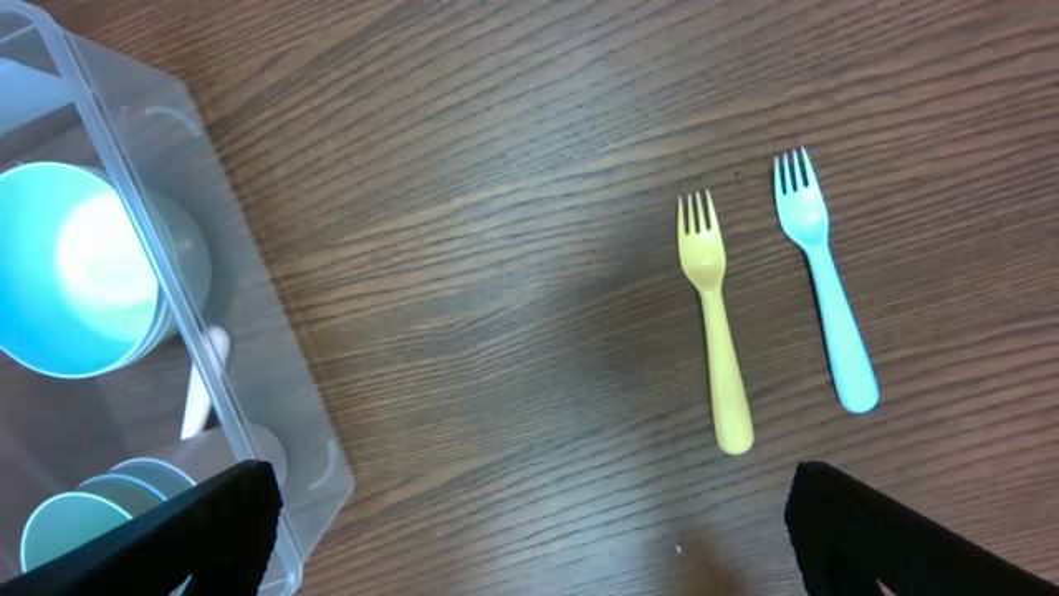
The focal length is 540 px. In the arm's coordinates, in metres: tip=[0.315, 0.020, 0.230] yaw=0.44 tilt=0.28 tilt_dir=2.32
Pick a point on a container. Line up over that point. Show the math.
Container: at (199, 313)
Where the gripper would land: (561, 292)
Gap right in the image ≈ -0.173 m
Gap up in the image ≈ -0.001 m
Image right, in the arm's axes = (cos(yaw), sin(yaw)) = (cos(0.44), sin(0.44)) = (0.905, 0.426)
Image up, in the arm's axes = (-sin(yaw), cos(yaw)) = (-0.426, 0.905)
Move = gap right × image right + gap up × image up = -0.173 × (0.905, 0.426) + (-0.001) × (-0.426, 0.905) = (-0.156, -0.075) m
Target = tip + move = (0.315, 0.020) + (-0.156, -0.075) = (0.159, -0.055) m
Distance to move = √((-0.156)² + (-0.075)²) = 0.173 m
Lined up to begin with (within 0.02 m)? 0.173 ≥ 0.02, so no
